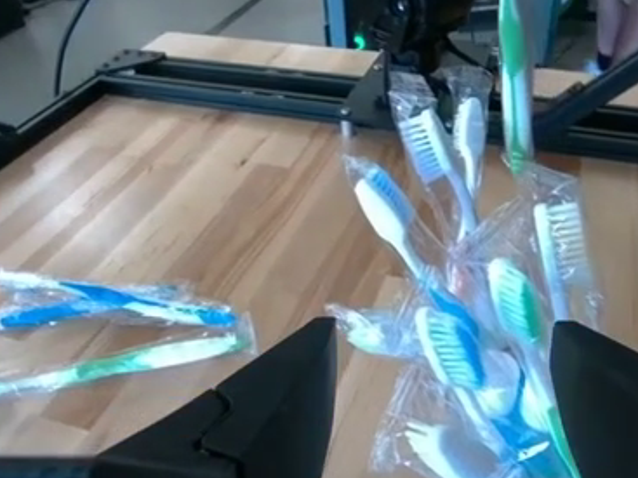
[request] How should the TCP move vertically in its camera image, up or down, to point straight at the toothbrush seen at (150, 357)?
[reply] down
[request] In the left-right direction, how far is the toothbrush seen at (150, 357) from the fingers?
[reply] left: 0.169 m
[request] Give the along-axis distance from the fingertip plane to the toothbrush seen at (150, 357).
[reply] 0.226 m
